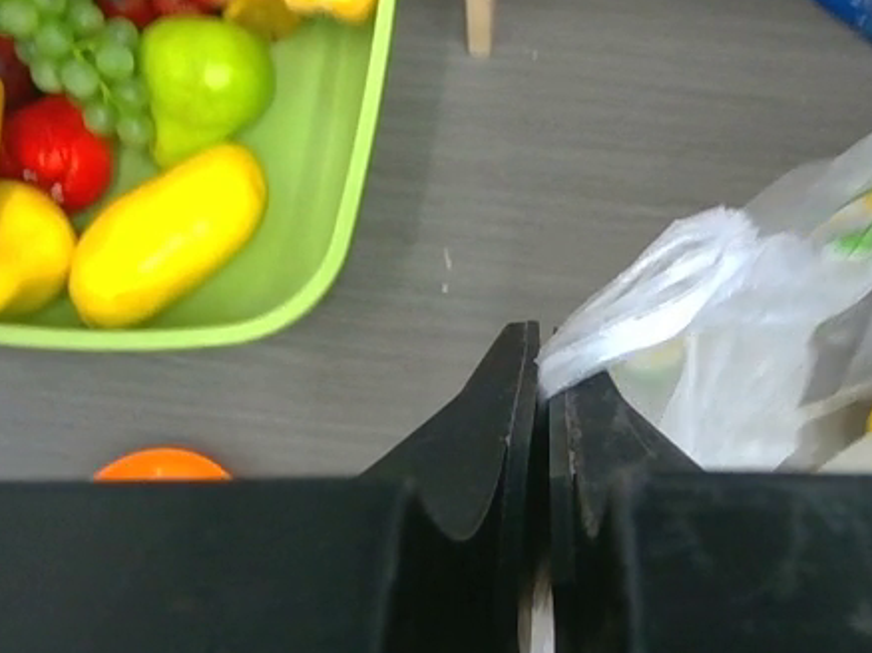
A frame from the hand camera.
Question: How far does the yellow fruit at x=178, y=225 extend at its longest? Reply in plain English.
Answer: At full length, the yellow fruit at x=178, y=225 measures close to 11.2 cm.

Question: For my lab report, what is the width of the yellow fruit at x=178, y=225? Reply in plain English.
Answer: From the image, the width of the yellow fruit at x=178, y=225 is estimated at 6.0 cm.

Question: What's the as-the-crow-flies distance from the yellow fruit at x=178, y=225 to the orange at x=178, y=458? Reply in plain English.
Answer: The estimated distance from the orange at x=178, y=458 to the yellow fruit at x=178, y=225 is 11.8 cm.

